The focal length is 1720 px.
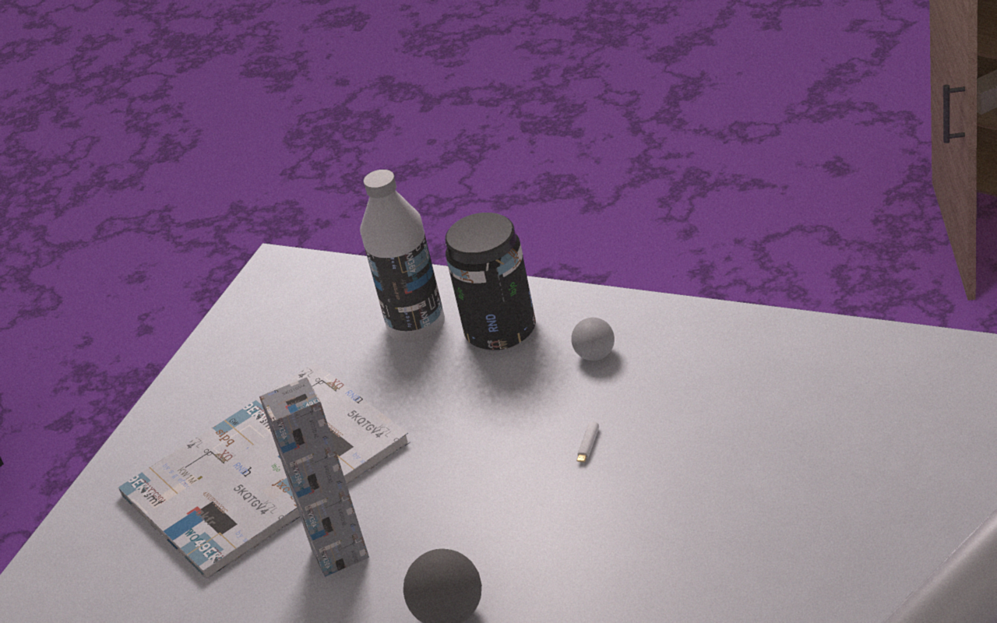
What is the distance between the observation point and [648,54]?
394.1 cm

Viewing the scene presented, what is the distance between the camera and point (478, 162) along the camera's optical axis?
3710 mm

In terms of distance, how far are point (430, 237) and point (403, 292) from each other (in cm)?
179.5

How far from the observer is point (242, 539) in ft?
5.153

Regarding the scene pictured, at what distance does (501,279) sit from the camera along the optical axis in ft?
5.512

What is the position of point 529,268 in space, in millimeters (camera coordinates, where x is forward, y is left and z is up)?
(3386, -61, 85)

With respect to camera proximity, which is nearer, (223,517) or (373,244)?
(223,517)

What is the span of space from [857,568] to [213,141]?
2.770m

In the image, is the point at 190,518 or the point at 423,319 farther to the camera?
the point at 423,319

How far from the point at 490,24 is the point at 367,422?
8.640ft

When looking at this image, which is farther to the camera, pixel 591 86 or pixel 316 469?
pixel 591 86

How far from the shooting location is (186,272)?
11.724 ft

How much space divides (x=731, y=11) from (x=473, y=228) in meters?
2.483

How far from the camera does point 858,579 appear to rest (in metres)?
1.429

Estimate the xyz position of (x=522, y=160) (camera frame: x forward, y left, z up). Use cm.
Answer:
(368.8, -5.1, 32.5)

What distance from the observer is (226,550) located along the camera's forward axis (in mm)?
1562

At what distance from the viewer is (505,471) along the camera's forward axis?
160.0 centimetres
